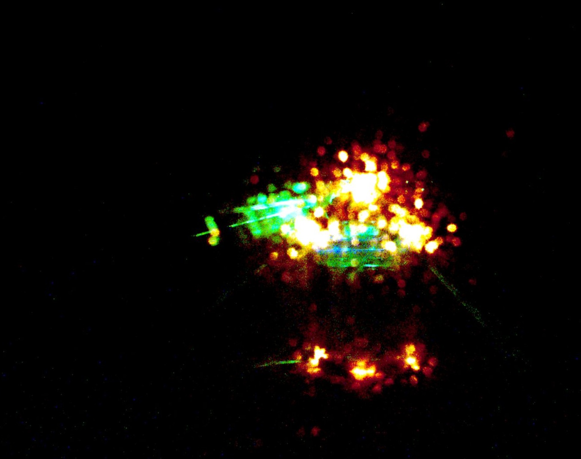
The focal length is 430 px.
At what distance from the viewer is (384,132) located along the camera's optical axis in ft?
20.1

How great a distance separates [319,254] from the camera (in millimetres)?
6542

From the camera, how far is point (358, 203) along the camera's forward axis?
6.45m

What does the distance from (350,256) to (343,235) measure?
1.08ft

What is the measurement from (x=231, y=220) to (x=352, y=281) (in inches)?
597

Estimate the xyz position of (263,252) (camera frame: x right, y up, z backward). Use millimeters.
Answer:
(-678, -571, -11036)

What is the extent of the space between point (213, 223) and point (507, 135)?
57.8 ft

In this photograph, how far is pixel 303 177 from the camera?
650 cm

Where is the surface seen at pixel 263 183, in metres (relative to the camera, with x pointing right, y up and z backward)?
(-1.91, 3.24, -30.61)

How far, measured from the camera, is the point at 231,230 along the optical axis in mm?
20549

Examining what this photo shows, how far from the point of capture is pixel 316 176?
667cm

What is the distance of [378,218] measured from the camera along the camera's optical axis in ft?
21.0

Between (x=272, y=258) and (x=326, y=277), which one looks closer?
(x=326, y=277)

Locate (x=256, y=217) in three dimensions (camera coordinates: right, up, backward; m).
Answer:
(-1.94, 0.71, -25.12)

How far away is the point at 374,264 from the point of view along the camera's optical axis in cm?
644

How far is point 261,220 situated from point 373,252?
2042cm

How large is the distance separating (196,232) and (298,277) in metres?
8.87

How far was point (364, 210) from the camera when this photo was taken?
6.44 meters

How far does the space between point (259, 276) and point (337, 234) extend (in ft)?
7.41
